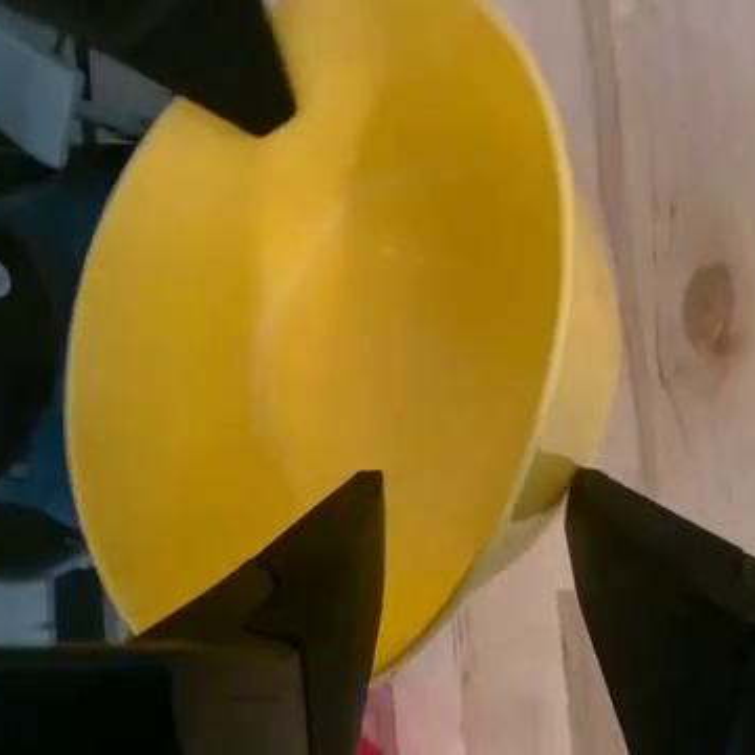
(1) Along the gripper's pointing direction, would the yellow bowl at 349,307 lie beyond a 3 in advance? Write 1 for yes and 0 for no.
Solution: 0
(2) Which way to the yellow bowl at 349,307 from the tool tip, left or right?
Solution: Left.
